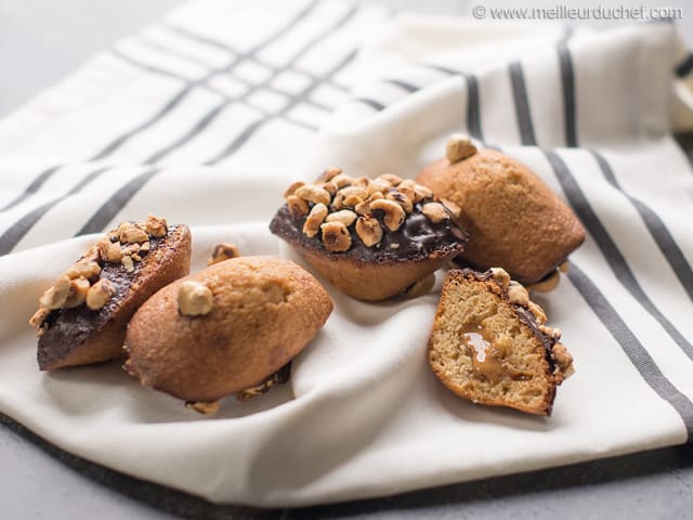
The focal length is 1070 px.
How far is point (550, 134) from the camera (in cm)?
53.2
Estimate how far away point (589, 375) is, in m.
0.40
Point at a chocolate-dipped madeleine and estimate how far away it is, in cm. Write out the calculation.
Location: (369, 231)
Edges: (276, 216), (462, 246)
Span in pixels = sqrt((462 - 276)**2 + (246 - 216)**2) = 188 px
Actual span ~ 7.1 cm
Distance = focal length * actual span / span in pixels = 1070 * 7.1 / 188 = 40.4 cm
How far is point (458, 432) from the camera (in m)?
0.37
